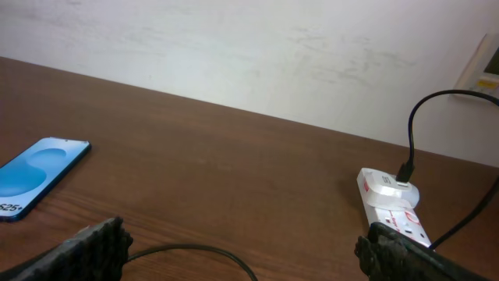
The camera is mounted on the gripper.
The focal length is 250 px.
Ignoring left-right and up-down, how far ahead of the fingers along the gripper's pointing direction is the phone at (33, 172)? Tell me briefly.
Around 21 centimeters to go.
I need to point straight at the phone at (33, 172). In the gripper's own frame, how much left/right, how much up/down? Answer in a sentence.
In the gripper's frame, pointing the fingers straight at the phone at (33, 172) calls for a shift of 28 centimeters left and 10 centimeters down.
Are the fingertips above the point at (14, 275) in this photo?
Yes.
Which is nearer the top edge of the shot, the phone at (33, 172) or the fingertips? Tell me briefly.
The phone at (33, 172) is nearer the top of the shot than the fingertips.
